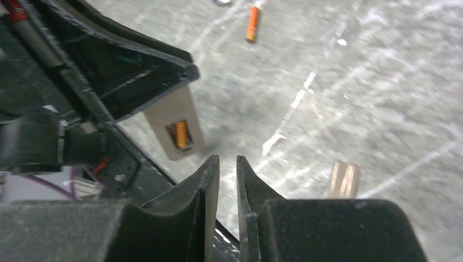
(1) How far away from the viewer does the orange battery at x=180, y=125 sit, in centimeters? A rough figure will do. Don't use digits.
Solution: twenty-four centimetres
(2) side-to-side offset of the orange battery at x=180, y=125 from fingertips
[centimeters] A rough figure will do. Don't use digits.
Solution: five centimetres left
